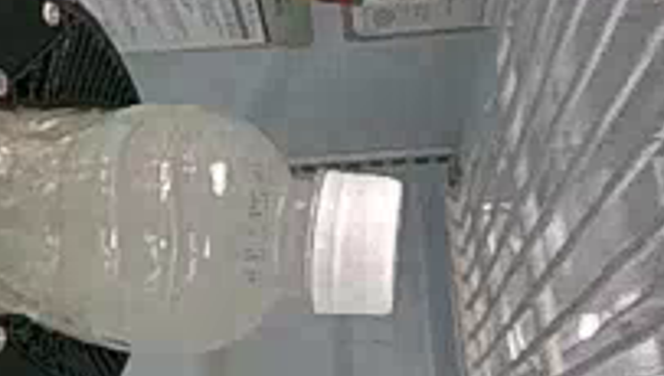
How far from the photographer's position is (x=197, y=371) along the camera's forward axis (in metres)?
0.438

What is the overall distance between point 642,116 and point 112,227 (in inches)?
4.24

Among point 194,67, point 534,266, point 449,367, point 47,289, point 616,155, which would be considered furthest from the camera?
point 449,367

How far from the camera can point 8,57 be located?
0.134 metres

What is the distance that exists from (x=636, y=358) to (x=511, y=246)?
0.121 metres

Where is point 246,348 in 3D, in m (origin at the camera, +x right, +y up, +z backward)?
(-0.052, -0.100, -0.442)

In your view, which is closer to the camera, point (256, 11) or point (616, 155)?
point (616, 155)

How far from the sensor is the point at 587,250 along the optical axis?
0.189m

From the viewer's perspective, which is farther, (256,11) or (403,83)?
(403,83)

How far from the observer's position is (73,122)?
0.140m

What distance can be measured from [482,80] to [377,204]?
0.210 metres

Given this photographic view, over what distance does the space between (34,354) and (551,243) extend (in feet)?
0.513

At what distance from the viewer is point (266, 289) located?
0.478ft

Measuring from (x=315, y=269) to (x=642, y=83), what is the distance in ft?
0.251

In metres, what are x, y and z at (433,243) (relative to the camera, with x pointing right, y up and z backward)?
(0.066, -0.036, -0.459)

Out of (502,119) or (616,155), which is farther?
(502,119)

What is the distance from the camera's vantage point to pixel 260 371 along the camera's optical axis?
0.436 metres

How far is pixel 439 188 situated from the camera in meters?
0.457

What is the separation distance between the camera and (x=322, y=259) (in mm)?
144

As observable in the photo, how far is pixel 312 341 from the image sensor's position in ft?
1.446

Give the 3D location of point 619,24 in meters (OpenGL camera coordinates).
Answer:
(0.063, 0.036, -0.152)

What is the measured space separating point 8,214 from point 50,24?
3.9cm

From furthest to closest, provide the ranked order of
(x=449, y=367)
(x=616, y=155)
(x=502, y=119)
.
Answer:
(x=449, y=367), (x=502, y=119), (x=616, y=155)
